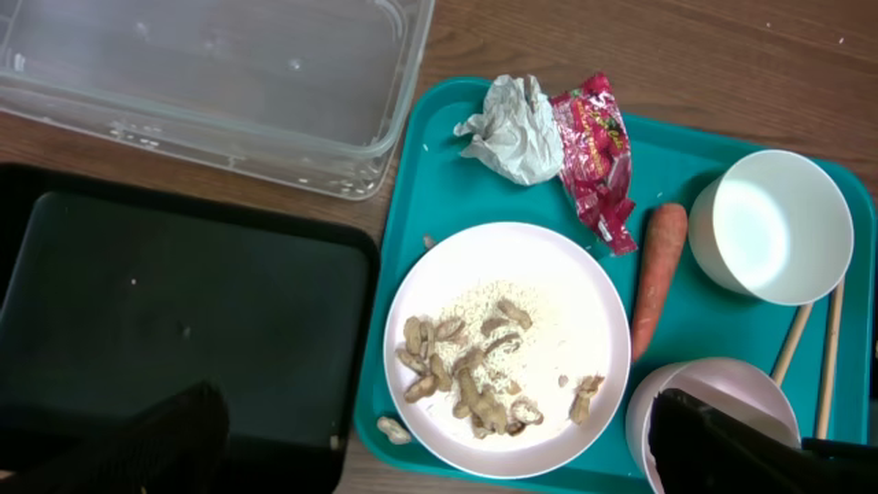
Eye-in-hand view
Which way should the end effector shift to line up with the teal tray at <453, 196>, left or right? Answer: Easy: right.
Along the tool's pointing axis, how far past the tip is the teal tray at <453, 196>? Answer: 0.268m more.
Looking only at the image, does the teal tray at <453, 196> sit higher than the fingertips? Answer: Yes.
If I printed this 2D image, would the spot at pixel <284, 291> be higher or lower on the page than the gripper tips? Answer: The spot at pixel <284, 291> is higher in the 2D image.
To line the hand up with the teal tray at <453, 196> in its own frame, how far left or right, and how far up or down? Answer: Move 0.010m right and 0.048m down.
